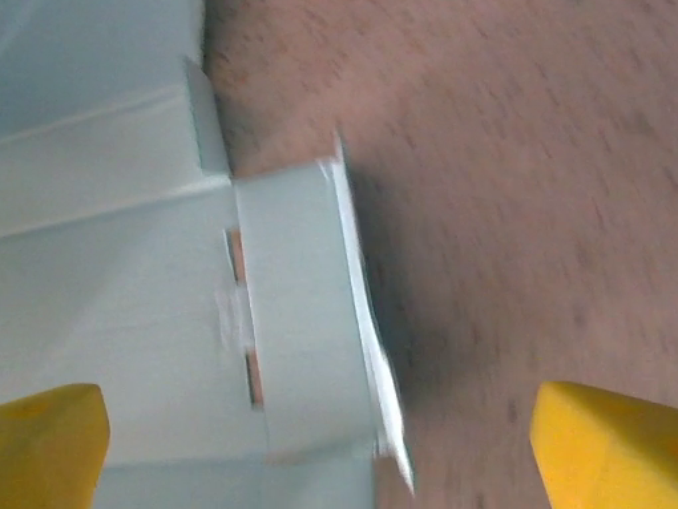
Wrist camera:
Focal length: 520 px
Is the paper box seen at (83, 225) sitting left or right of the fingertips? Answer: left
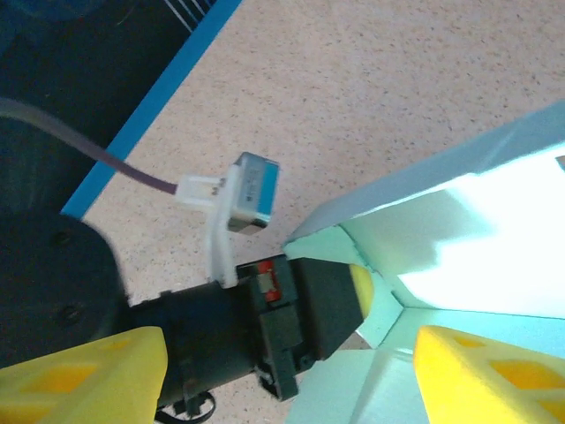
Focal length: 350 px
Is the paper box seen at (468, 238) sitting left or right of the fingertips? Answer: right
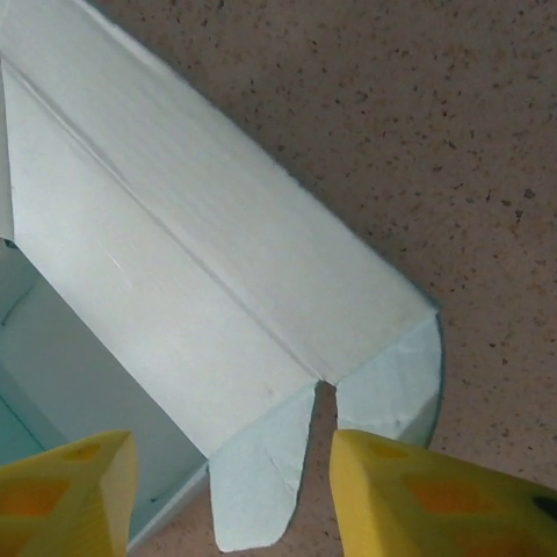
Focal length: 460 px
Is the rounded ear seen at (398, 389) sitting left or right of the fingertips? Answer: right
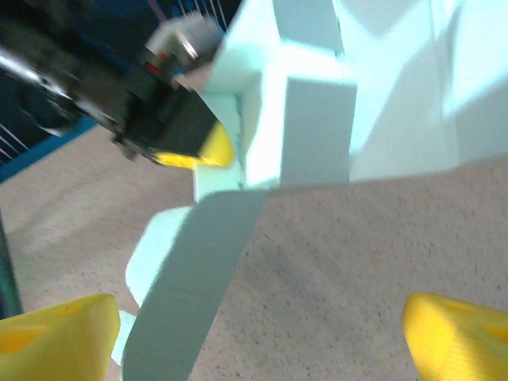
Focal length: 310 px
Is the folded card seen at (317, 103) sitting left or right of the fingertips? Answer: right
